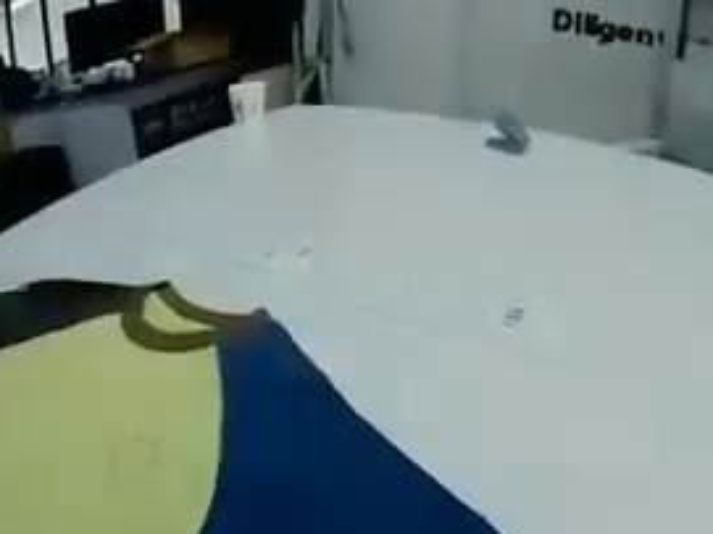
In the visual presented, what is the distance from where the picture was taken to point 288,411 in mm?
315

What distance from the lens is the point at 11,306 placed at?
0.477m

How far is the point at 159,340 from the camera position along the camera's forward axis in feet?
1.295

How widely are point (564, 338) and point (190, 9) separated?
4.043 metres

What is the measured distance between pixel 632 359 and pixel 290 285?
27.5 centimetres

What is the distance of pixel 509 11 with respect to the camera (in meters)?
2.374

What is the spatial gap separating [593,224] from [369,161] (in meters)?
0.324

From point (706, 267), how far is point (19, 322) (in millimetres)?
659

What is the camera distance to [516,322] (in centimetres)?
39.7

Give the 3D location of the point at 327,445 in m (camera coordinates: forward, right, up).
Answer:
(0.290, -0.017, -0.096)

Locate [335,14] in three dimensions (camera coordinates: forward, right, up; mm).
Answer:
(2479, -130, 1225)

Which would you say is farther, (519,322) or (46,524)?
(519,322)

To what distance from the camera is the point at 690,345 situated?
36.2 centimetres

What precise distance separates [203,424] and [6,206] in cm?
267.5

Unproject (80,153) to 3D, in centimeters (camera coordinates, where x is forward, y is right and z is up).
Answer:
(235.9, -128.7, 59.4)

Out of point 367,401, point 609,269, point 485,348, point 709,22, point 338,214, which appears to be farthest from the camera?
point 709,22

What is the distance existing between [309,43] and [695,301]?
238.1 centimetres

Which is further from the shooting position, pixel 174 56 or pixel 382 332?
pixel 174 56

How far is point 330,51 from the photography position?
2.570 meters

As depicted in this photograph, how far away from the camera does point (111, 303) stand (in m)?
0.451

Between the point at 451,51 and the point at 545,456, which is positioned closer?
the point at 545,456

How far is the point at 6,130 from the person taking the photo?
277.1 cm

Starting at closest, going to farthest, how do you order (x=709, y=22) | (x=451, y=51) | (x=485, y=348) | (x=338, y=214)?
(x=485, y=348) < (x=338, y=214) < (x=709, y=22) < (x=451, y=51)
